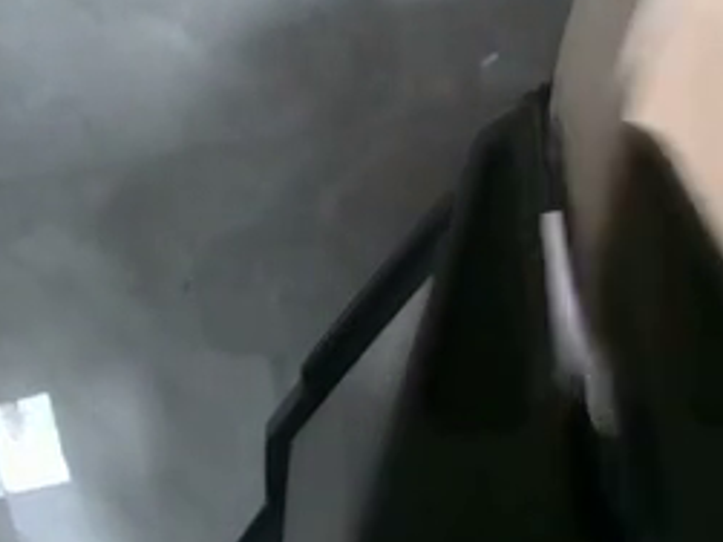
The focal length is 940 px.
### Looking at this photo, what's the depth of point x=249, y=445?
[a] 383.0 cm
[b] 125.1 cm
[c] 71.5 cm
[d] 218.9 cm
c

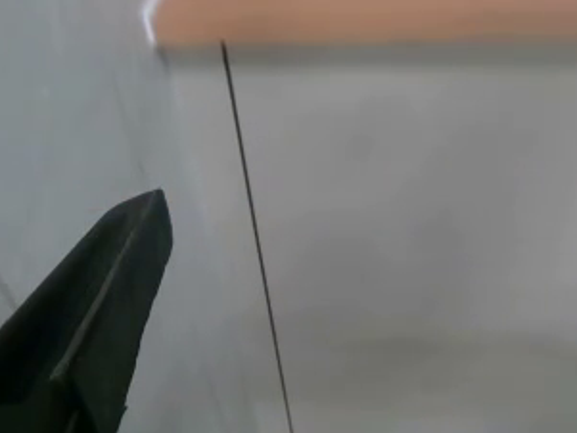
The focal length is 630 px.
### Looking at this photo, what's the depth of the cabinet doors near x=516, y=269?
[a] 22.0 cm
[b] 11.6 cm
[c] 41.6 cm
c

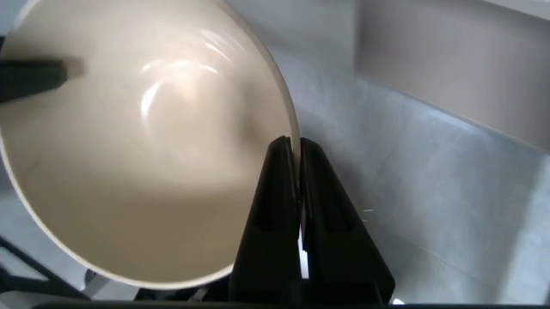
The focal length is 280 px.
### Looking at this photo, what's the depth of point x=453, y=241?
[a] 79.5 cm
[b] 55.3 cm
b

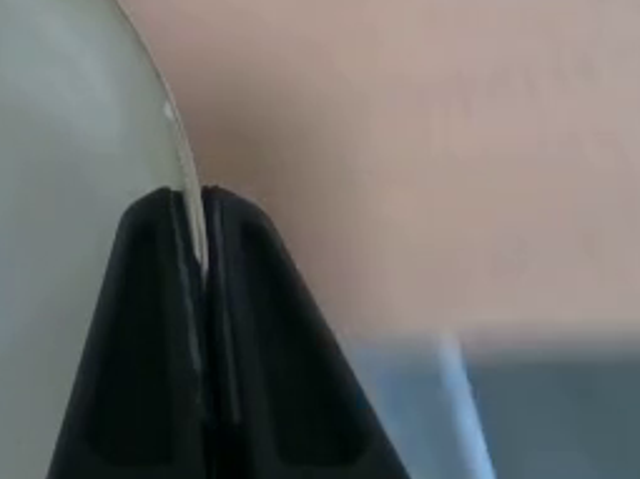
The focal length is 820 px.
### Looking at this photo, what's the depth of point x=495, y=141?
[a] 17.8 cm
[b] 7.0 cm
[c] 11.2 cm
a

